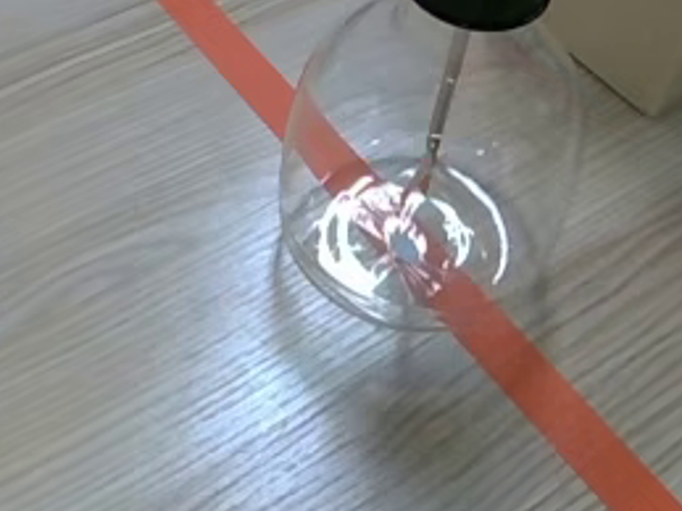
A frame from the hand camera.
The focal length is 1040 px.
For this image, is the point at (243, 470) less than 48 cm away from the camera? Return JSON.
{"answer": true}
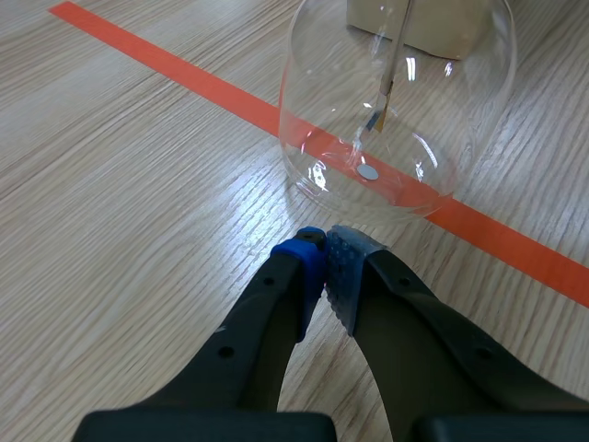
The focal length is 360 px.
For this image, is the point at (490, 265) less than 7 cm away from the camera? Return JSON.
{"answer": false}
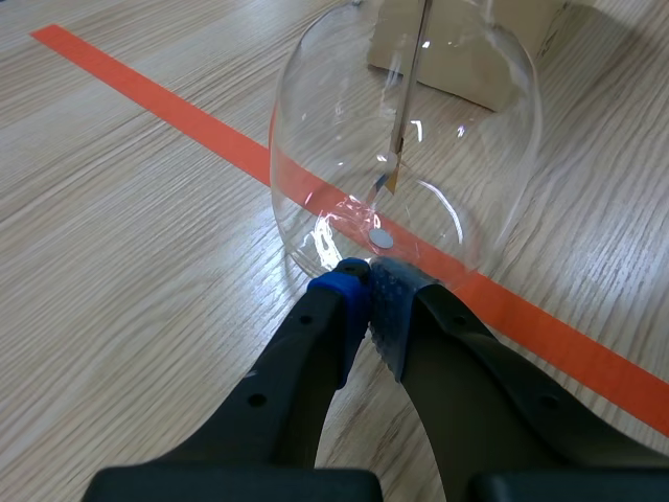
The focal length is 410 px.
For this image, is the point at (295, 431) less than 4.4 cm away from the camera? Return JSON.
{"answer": false}
